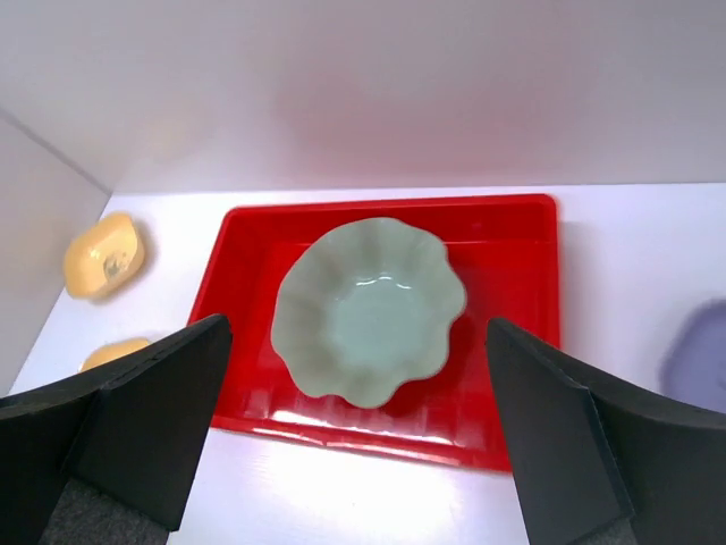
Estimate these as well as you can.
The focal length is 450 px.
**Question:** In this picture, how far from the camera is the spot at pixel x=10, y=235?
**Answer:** 692 mm

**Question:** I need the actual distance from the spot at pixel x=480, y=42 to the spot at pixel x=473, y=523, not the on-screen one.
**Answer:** 460 mm

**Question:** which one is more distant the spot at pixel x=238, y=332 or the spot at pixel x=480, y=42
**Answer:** The spot at pixel x=238, y=332

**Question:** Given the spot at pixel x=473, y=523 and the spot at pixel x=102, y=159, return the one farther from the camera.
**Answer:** The spot at pixel x=102, y=159

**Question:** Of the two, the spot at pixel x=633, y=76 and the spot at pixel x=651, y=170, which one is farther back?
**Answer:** The spot at pixel x=651, y=170

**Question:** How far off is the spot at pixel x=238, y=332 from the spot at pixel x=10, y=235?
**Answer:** 419 mm

